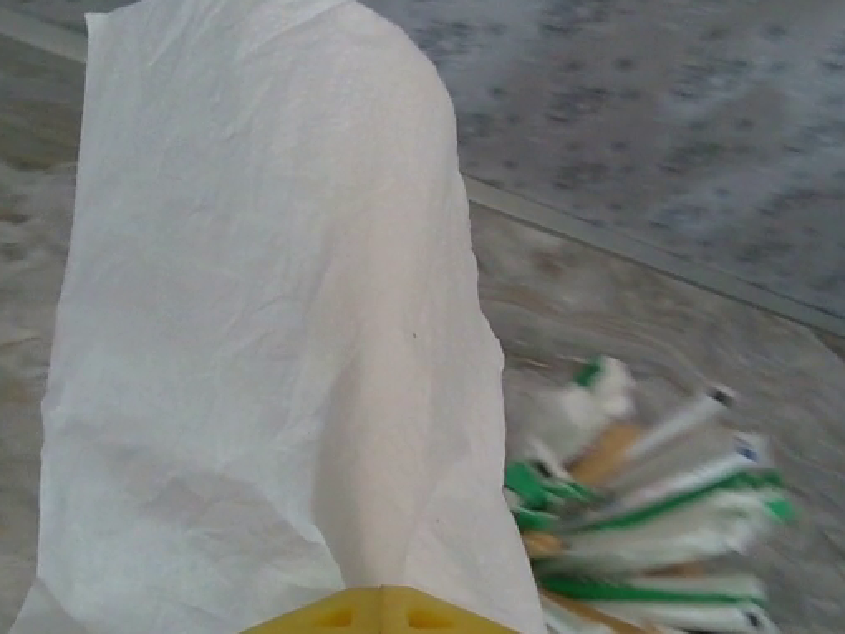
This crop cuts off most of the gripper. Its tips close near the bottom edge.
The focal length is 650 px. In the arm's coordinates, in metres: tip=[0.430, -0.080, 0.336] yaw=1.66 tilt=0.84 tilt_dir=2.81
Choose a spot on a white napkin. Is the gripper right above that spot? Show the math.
White napkin: at (246, 313)
Going straight down, the gripper lands at: (147, 592)
Error right in the image: about -0.020 m, ignoring height (the point only appears right of the landing spot because of the viewpoint)
Error up in the image: about 0.049 m
Image right, in the arm's axes = (cos(yaw), sin(yaw)) = (cos(1.66), sin(1.66)) = (-0.089, 0.996)
Image up, in the arm's axes = (-sin(yaw), cos(yaw)) = (-0.996, -0.089)
Move = error right * image right + error up * image up = -0.020 * (-0.089, 0.996) + 0.049 * (-0.996, -0.089) = (-0.047, -0.024) m
New position = tip + move = (0.430, -0.080) + (-0.047, -0.024) = (0.383, -0.104) m
Distance to move = sqrt((-0.047)^2 + (-0.024)^2) = 0.053 m
Lined up (within 0.02 m)? 0.053 >= 0.02, so no
